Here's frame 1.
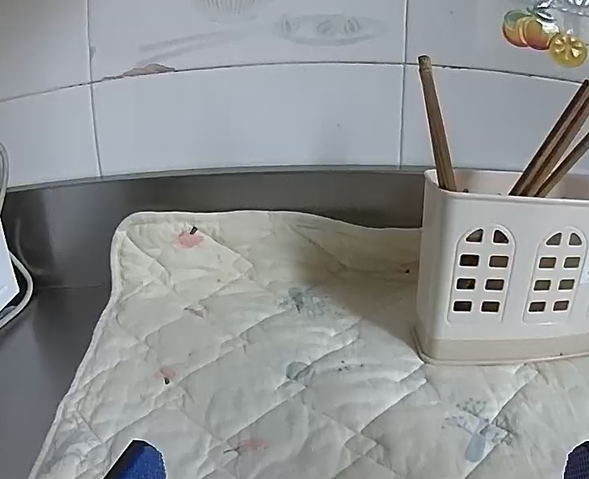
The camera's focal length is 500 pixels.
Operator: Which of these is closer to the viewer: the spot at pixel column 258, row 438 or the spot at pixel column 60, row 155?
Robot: The spot at pixel column 258, row 438.
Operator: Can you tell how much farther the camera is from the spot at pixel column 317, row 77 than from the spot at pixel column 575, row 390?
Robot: 15.6 cm.
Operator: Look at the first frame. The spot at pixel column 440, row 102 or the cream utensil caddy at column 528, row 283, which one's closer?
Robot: The cream utensil caddy at column 528, row 283.
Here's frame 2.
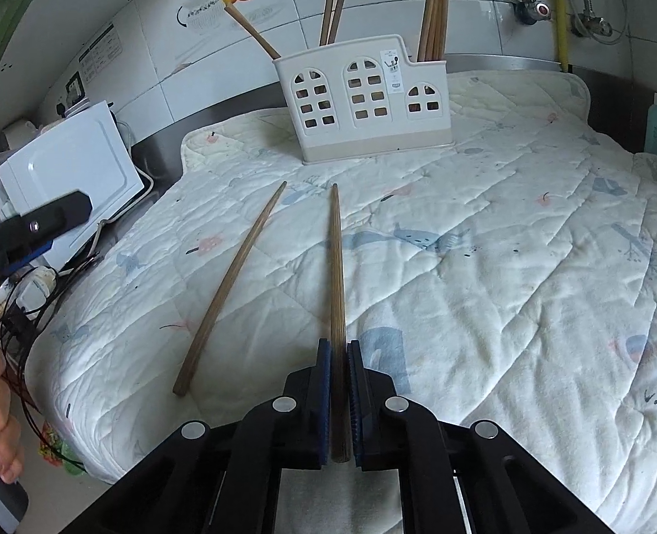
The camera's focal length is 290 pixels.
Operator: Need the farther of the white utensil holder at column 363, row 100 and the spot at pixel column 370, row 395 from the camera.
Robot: The white utensil holder at column 363, row 100.
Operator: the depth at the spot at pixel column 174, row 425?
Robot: 12.0 cm.
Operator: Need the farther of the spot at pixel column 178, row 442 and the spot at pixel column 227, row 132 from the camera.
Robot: The spot at pixel column 227, row 132.
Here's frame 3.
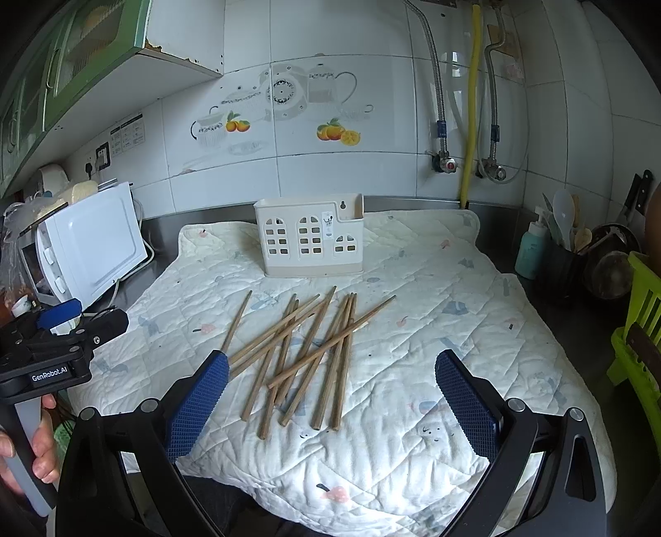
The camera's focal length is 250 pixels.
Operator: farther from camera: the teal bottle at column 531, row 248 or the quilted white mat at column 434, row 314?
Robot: The teal bottle.
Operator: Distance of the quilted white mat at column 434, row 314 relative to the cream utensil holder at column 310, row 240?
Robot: 24.4 cm.
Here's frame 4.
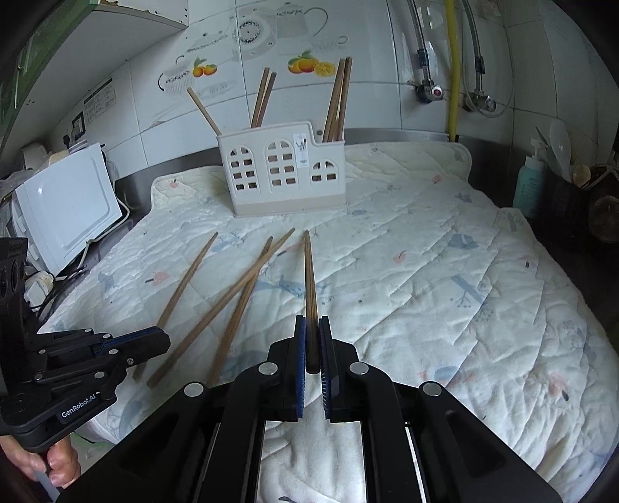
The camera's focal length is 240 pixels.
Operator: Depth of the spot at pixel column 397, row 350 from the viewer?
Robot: 15.8 cm.
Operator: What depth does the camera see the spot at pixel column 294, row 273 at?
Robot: 24.5 cm.
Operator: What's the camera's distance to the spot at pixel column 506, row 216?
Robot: 28.2 cm.
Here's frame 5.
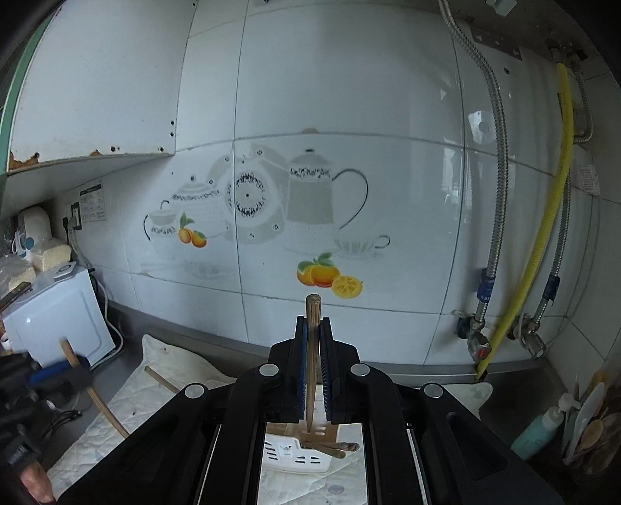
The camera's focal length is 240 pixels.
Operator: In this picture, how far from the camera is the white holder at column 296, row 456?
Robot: 24.7 cm.
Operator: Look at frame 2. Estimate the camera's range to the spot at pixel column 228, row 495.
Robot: 4.5 cm.
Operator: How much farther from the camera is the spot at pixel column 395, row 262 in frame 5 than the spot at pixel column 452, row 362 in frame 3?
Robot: 23.1 cm.
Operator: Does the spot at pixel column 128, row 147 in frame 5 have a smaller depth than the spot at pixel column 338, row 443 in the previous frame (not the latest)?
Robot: No.
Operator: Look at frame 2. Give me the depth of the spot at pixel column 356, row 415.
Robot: 7.7 cm.
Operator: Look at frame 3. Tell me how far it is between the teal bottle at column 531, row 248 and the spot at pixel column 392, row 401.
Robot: 45.2 cm.
